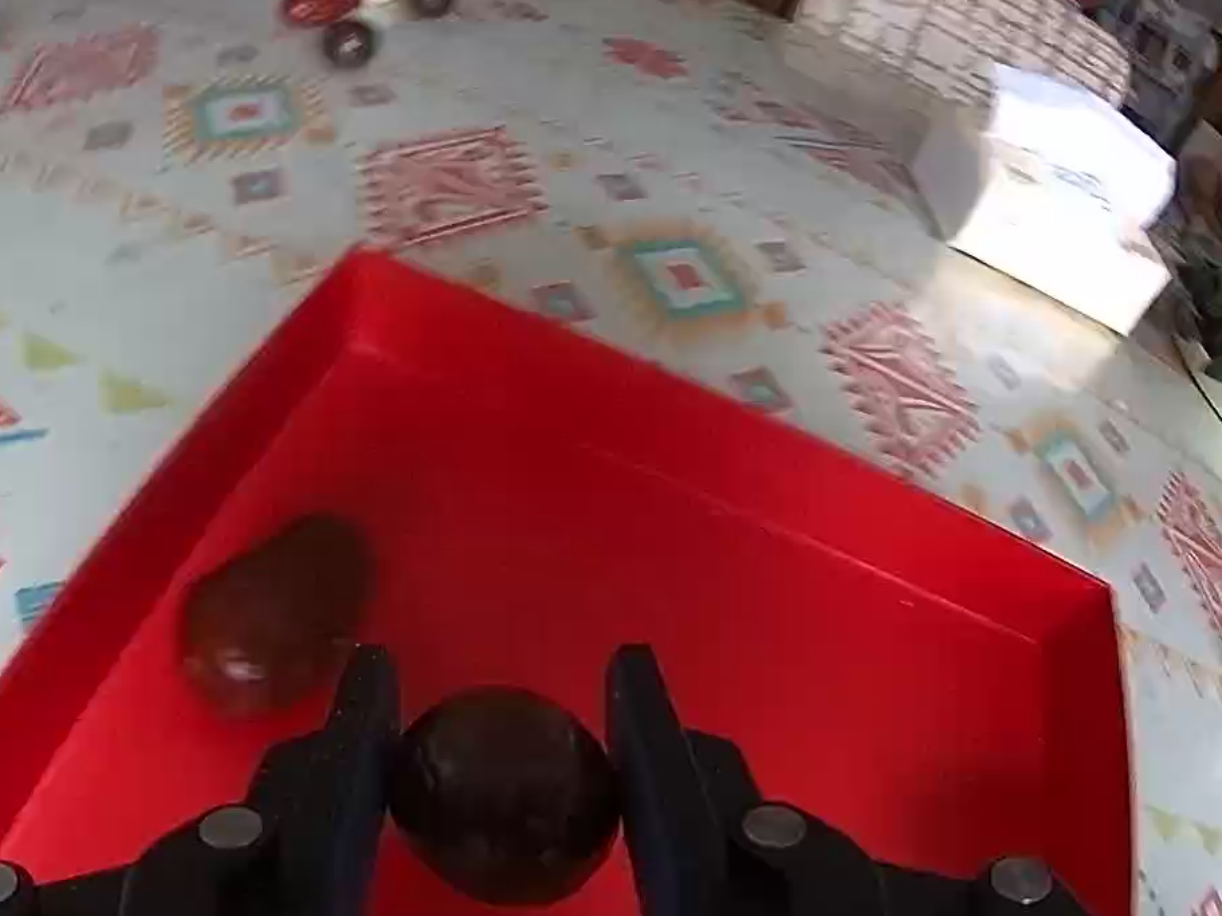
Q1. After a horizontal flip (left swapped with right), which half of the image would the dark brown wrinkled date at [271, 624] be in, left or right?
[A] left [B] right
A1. B

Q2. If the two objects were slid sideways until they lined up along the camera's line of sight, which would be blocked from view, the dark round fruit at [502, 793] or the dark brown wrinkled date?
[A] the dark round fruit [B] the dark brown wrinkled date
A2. B

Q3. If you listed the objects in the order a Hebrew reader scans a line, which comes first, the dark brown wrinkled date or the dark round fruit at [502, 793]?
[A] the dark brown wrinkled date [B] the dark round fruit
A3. B

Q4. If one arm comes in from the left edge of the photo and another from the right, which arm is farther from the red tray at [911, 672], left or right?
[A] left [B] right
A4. A

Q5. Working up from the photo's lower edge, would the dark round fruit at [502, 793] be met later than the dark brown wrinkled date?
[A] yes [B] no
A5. B

